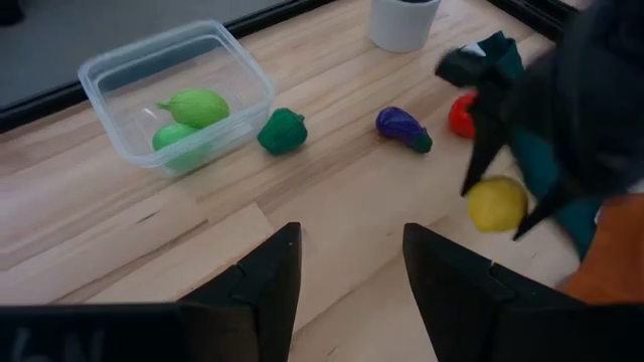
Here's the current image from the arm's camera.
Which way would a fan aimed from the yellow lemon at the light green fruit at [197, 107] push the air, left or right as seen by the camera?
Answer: left
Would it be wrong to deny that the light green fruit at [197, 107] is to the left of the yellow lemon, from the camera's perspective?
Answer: yes
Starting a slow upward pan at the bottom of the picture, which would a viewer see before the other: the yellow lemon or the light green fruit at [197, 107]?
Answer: the yellow lemon
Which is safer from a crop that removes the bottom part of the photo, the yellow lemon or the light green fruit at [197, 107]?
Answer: the light green fruit
